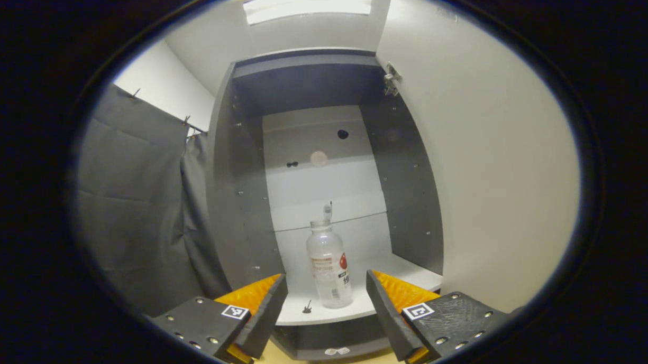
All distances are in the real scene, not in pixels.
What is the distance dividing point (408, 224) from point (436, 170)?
22.4cm

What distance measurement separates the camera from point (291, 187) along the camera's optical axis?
1.885ft

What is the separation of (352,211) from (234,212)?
0.39 m

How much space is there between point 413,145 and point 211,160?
1.339ft

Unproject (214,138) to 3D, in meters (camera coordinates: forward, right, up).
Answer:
(0.248, -0.196, 0.089)

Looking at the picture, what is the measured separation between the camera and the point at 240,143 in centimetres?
37.3

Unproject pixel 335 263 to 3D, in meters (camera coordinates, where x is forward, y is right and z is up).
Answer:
(0.268, 0.020, -0.164)

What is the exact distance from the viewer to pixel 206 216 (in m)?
0.84

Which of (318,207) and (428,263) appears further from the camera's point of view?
(318,207)

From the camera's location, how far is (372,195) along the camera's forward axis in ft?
1.87

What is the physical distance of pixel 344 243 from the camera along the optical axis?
21.61 inches

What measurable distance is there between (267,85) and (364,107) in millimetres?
357

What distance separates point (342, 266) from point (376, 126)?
18.50 inches

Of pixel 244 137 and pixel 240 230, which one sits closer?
pixel 240 230

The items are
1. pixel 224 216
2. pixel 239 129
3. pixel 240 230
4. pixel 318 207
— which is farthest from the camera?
pixel 318 207

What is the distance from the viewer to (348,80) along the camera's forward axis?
16.52 inches

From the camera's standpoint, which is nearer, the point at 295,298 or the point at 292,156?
the point at 295,298

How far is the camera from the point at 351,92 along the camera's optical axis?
0.50 m

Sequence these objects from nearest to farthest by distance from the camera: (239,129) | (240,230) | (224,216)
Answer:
(224,216) < (240,230) < (239,129)

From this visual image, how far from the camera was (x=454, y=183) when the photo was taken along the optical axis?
0.22 meters

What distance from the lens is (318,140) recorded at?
1.963 ft

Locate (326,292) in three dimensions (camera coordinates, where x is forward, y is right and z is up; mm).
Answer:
(264, 4, -244)

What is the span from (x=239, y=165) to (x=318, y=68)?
1.122 ft
